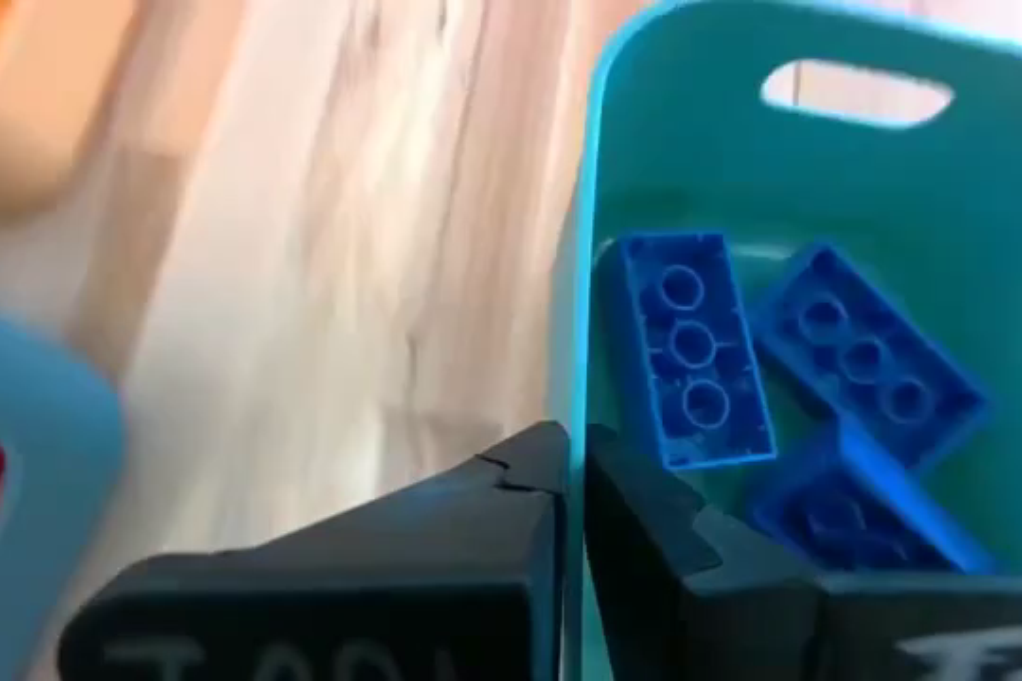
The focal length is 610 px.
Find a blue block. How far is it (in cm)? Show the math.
Location: (686, 371)
Edges: (659, 235), (705, 465)
Size in the image = √((705 - 659)² + (465 - 235)²) = 235 px
True size ≈ 6.4 cm
Depth = focal length · true size / size in the image = 610 · 6.4 / 235 = 16.6 cm
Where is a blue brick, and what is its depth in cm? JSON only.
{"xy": [841, 504], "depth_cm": 15.7}
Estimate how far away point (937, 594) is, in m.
0.034
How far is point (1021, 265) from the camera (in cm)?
17.0
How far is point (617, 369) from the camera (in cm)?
17.4
